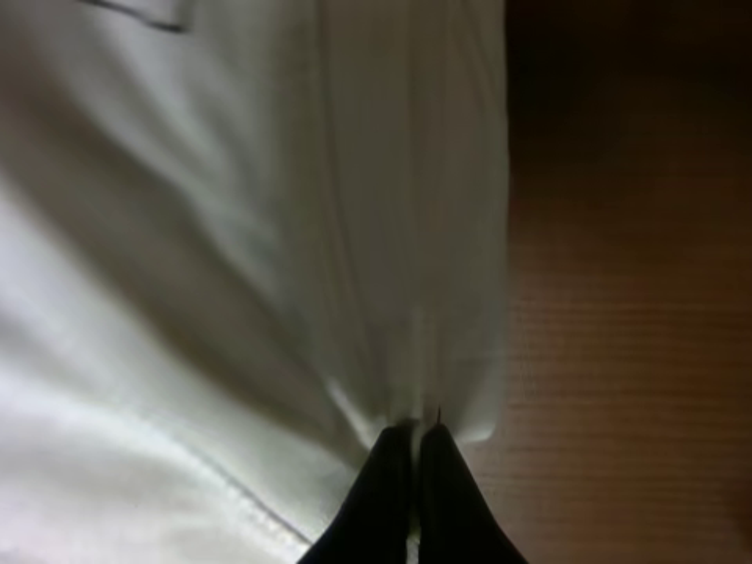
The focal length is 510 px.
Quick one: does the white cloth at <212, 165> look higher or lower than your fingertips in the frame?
Higher.

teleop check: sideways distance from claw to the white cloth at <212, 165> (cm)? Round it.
Left 5 cm.

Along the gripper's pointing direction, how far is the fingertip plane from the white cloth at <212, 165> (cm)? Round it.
5 cm.

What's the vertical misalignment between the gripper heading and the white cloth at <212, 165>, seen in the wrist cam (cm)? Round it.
Up 5 cm.

